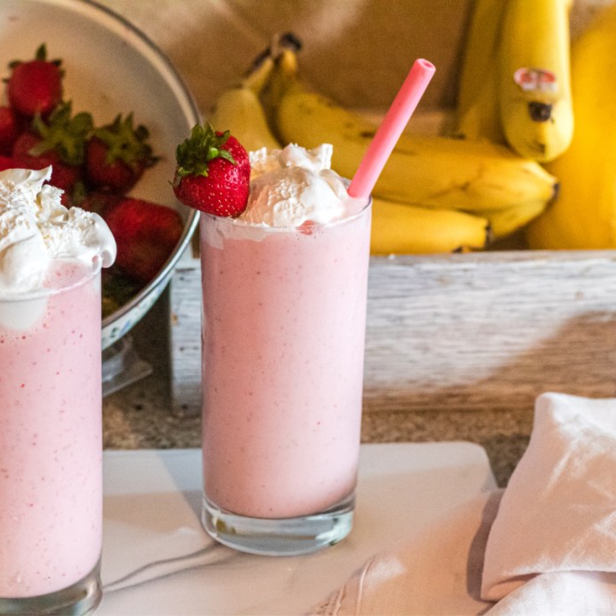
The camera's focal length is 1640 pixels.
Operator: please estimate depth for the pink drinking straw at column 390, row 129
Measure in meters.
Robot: 0.665 m
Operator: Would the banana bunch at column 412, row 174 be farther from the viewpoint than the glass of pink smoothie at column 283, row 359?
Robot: yes
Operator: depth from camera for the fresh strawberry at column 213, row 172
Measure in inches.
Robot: 26.0 in
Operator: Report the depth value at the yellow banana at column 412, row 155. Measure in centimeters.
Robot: 89.9 cm
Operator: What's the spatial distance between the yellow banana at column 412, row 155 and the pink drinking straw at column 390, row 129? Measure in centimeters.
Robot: 23.9 cm
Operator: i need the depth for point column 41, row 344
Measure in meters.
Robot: 0.641 m
